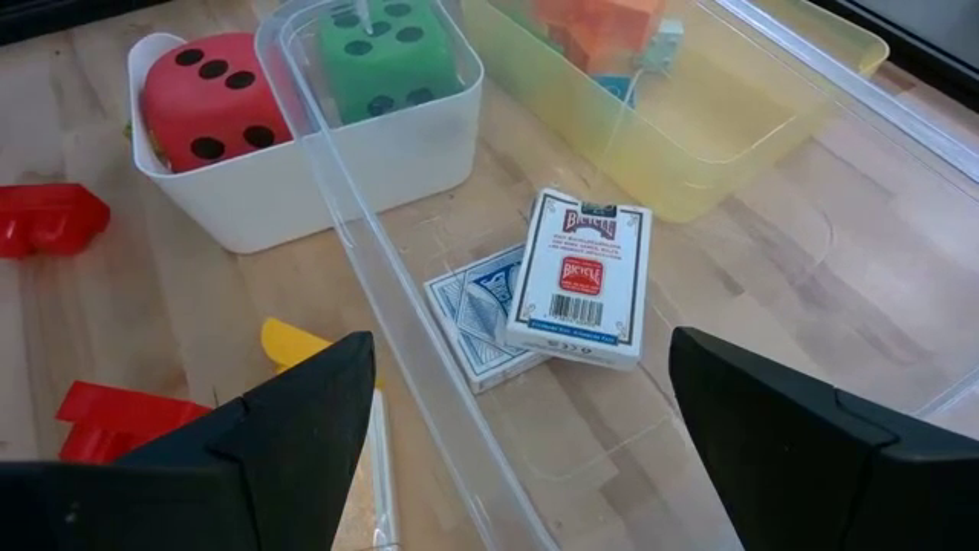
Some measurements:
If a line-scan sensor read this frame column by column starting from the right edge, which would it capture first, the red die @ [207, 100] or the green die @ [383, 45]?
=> the green die
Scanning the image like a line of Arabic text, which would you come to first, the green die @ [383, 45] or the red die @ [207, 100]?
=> the green die
